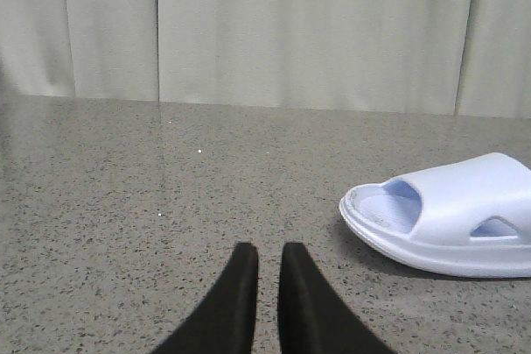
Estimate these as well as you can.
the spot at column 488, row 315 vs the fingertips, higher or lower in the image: lower
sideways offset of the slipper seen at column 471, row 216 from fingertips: right by 4.9 inches
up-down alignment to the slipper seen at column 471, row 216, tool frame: down by 2.3 inches
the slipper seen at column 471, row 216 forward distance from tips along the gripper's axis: 5.4 inches
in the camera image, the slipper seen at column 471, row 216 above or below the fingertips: above
